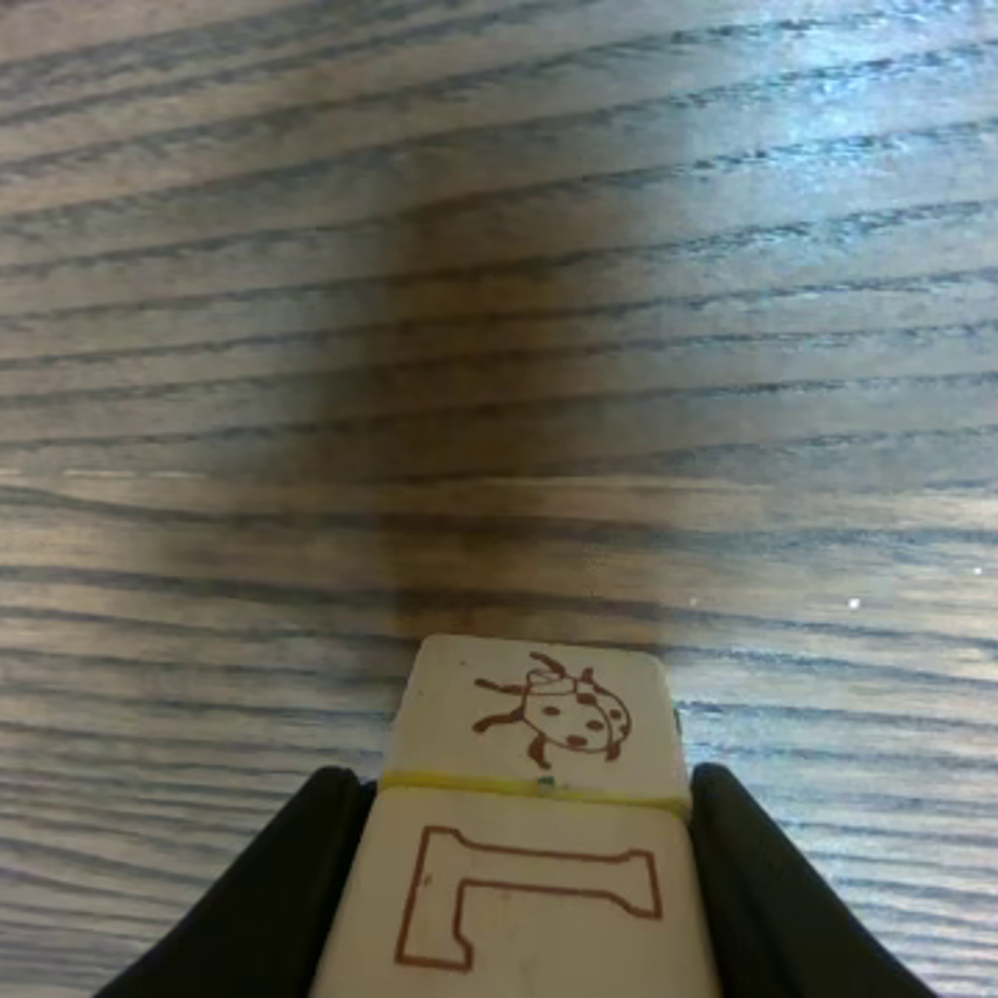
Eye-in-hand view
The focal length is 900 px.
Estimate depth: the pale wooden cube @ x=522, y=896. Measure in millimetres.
73 millimeters

